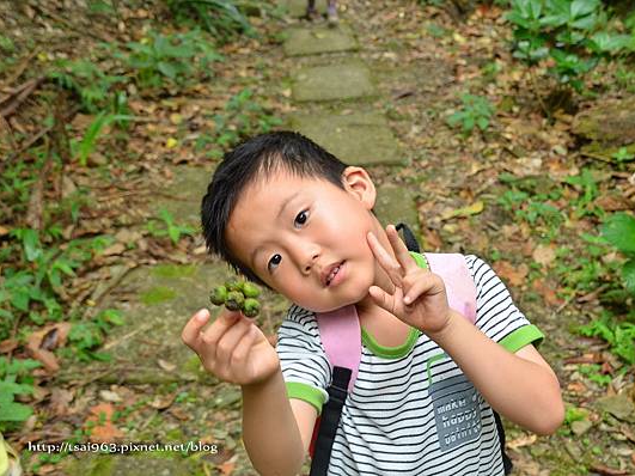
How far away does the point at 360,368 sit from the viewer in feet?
5.56

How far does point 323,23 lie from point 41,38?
323cm

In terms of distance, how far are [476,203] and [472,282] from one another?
2913 millimetres

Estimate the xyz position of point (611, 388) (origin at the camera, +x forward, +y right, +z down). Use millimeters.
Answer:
(3316, 1345, 686)

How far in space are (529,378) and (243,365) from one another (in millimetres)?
661

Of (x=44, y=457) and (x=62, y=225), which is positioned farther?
(x=62, y=225)

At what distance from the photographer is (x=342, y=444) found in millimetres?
1795

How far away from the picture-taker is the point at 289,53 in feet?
23.7

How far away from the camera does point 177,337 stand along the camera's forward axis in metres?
3.75

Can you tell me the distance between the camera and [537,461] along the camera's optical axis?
3.06 meters

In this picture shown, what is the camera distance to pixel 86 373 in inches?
139

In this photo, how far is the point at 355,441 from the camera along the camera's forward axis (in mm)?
1759

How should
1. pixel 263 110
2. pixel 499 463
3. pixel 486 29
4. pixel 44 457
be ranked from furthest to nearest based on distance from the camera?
pixel 486 29 > pixel 263 110 > pixel 44 457 > pixel 499 463

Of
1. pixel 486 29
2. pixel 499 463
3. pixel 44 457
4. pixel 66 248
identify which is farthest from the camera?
pixel 486 29

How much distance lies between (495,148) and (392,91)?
1394 millimetres

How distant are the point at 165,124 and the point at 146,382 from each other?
276 cm

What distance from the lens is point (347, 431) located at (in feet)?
5.77

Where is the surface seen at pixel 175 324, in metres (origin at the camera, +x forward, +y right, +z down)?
(3.82, -0.75, 0.46)

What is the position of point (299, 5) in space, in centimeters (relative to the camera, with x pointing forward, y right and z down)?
(865, -21, -278)

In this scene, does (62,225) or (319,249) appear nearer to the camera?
(319,249)

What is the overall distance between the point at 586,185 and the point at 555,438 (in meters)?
1.97

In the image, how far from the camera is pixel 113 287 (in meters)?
4.04

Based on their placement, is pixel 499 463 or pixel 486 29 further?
pixel 486 29
